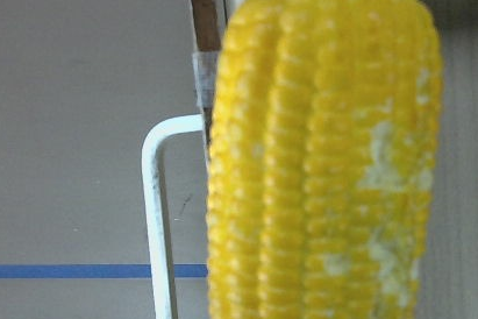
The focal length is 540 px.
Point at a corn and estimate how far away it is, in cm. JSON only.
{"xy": [327, 94], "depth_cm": 9.8}
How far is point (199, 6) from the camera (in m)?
0.196
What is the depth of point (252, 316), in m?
0.108
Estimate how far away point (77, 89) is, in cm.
39.4
